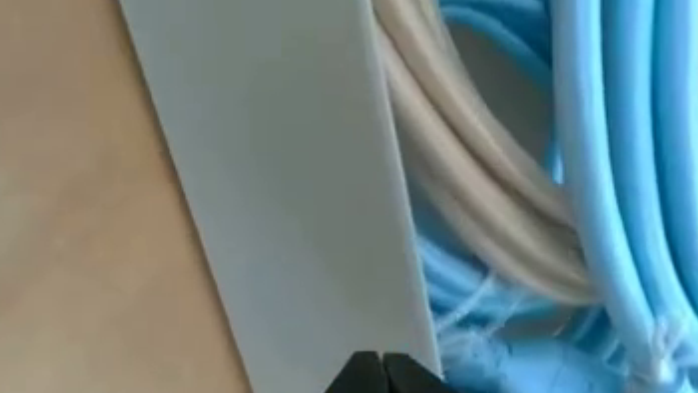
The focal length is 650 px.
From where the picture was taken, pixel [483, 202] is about 12.4 centimetres away.
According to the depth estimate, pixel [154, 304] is 13.0 centimetres from the camera.
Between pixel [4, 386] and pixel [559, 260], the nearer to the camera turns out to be pixel [4, 386].
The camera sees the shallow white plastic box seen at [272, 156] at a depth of 12.4 centimetres.
